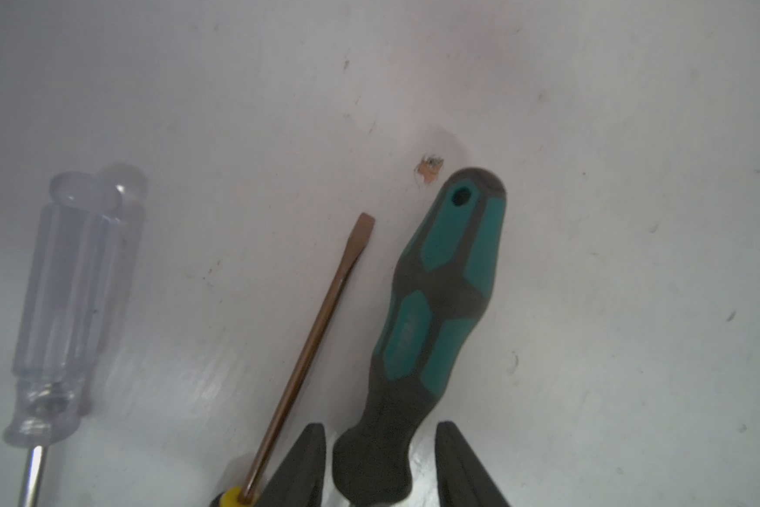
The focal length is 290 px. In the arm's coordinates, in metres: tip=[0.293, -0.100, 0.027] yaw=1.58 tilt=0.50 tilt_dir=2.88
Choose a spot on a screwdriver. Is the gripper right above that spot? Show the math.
Screwdriver: at (444, 273)
Where the gripper would land: (360, 423)
Offset right in the image ~ 0.023 m
Offset up in the image ~ 0.046 m
Image right, in the arm's axes = (cos(yaw), sin(yaw)) = (cos(1.58), sin(1.58)) = (-0.009, 1.000)
Image up, in the arm's axes = (-sin(yaw), cos(yaw)) = (-1.000, -0.009)
Move = offset right * image right + offset up * image up = 0.023 * (-0.009, 1.000) + 0.046 * (-1.000, -0.009) = (-0.046, 0.023) m
Goal = tip + move = (0.293, -0.100) + (-0.046, 0.023) = (0.247, -0.077) m
Length of the move = sqrt((-0.046)**2 + 0.023**2) = 0.051 m
Lined up (within 0.02 m)? 0.051 >= 0.02, so no
